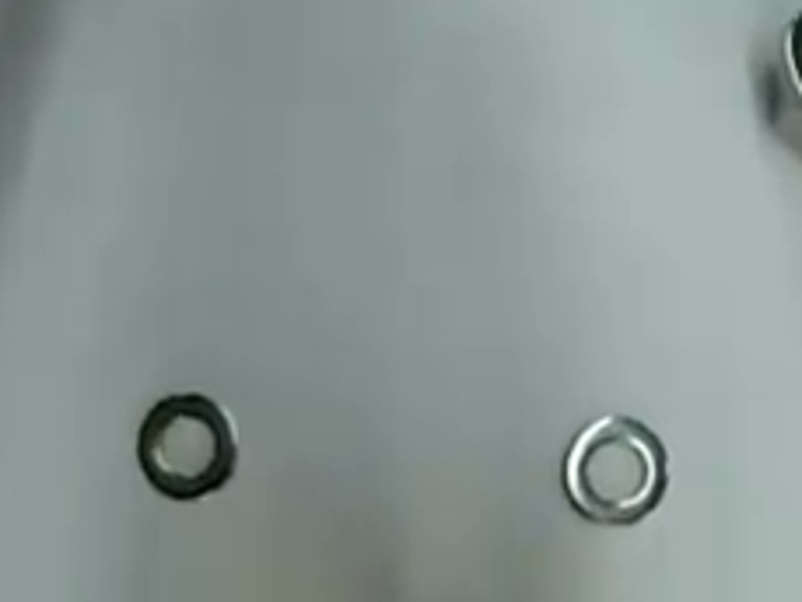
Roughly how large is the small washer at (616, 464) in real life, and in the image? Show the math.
Actual size ≈ 1.9 cm
Edge pixels: (616, 418), (616, 523)
Size in the image = 523 − 418 = 105 px
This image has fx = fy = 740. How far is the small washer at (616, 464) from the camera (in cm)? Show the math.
Distance = focal length × actual size ÷ size in the image = 740 × 1.9 ÷ 105 = 13.4 cm
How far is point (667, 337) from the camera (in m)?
0.134
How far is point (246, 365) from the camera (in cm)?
13.4
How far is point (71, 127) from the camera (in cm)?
14.3
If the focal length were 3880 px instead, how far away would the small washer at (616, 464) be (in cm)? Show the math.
Distance = focal length × actual size ÷ size in the image = 3880 × 1.9 ÷ 105 = 70.2 cm
